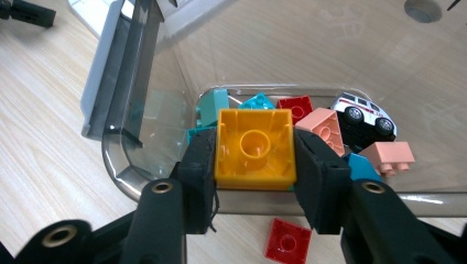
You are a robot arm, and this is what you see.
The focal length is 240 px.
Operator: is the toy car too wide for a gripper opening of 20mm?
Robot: Yep.
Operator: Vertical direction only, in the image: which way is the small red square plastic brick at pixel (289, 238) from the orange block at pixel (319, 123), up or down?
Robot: Down.
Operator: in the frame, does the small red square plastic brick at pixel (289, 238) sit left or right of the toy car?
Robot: Left.
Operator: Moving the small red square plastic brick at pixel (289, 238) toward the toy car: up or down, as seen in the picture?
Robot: Up.
